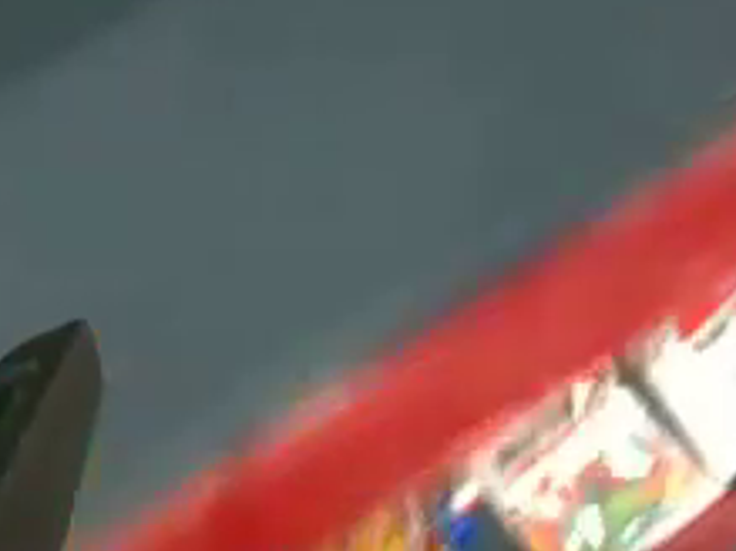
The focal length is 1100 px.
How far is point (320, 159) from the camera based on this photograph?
1.002ft

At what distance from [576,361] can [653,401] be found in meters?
0.39

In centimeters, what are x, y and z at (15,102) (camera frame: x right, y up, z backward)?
(-10.1, 4.8, -33.5)

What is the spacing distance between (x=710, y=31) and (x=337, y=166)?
10.9cm

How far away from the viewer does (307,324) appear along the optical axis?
279 mm

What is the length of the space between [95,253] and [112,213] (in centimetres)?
1.3

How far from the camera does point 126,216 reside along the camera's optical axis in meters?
0.31

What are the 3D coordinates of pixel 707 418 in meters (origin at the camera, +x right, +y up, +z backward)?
(0.205, -0.087, -0.649)

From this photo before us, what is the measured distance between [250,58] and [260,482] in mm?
129

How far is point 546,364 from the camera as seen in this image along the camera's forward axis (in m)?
0.29

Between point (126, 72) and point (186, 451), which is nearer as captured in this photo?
point (186, 451)

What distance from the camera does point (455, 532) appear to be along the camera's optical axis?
638 millimetres

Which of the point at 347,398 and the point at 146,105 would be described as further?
the point at 146,105

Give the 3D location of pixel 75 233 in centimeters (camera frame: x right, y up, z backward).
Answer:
(-7.8, 1.0, -30.5)

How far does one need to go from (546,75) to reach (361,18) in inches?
2.29

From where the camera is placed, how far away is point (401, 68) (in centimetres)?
31.8

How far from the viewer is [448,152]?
0.30m

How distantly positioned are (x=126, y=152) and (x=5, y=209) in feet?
0.12

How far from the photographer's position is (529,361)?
283 millimetres

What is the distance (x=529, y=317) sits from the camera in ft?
0.91
